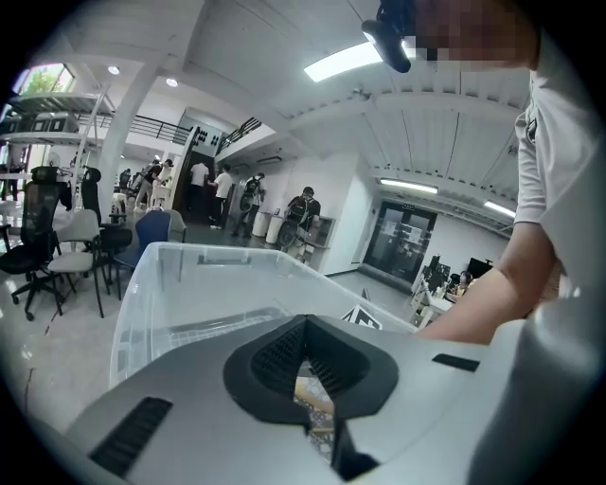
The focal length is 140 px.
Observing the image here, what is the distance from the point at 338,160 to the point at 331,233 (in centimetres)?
164.7

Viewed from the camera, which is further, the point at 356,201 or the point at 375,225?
the point at 375,225

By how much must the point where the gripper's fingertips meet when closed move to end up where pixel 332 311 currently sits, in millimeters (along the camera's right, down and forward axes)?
(80, 146, 278)

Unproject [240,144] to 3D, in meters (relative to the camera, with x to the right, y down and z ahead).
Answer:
(-1.834, -2.891, 3.513)

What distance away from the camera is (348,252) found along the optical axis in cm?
358.2

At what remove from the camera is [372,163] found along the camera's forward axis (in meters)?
2.809

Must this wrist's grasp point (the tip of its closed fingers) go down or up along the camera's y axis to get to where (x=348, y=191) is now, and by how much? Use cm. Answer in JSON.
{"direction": "up", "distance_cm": 107.9}

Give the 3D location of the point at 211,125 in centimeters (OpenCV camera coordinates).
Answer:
(-526.7, -681.0, 604.4)

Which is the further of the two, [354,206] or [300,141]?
[354,206]

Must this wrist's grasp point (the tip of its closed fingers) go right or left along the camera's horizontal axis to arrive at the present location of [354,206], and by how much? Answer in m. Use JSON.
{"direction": "right", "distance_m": 1.157}

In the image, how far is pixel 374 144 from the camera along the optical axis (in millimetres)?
2155

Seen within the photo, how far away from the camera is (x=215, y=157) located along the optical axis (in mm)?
5458

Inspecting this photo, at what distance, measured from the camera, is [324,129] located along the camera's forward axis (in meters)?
2.197

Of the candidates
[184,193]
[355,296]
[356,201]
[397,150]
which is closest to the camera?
[355,296]

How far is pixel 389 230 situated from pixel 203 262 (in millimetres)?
4985

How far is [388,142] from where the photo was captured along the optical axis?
193.7 centimetres

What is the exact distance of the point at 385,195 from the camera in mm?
3904

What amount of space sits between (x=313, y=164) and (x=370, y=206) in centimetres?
196.6

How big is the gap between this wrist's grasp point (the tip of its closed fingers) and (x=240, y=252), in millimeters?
392

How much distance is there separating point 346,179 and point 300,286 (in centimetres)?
285.4

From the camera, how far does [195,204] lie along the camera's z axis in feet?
13.560

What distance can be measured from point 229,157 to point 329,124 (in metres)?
3.929

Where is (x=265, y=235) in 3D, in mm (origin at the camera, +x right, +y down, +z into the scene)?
(-1060, -212, 4013)

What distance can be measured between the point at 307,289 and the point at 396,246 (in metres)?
4.662

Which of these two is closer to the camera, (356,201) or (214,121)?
(356,201)

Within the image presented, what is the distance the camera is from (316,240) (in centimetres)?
301.3

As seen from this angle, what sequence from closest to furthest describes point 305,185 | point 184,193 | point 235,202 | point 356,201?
point 356,201
point 305,185
point 184,193
point 235,202
